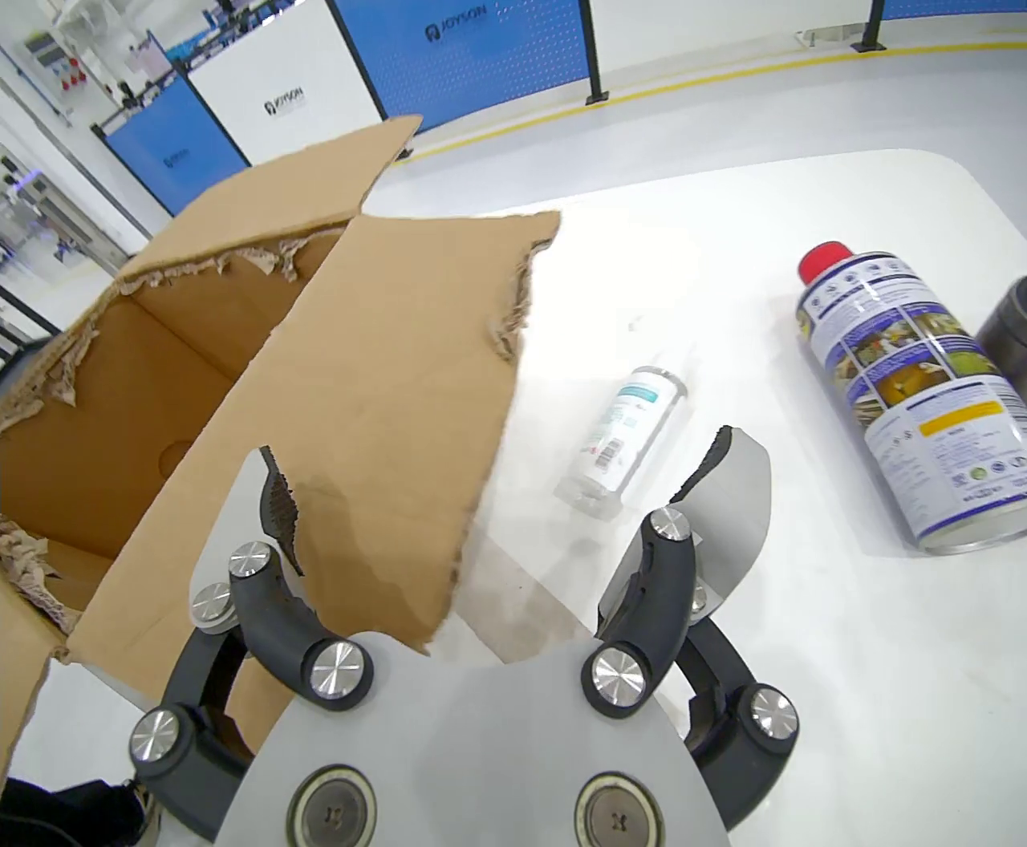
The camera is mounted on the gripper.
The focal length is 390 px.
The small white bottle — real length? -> 109 millimeters
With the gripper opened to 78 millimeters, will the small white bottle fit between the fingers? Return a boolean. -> true
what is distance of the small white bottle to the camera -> 231 millimeters
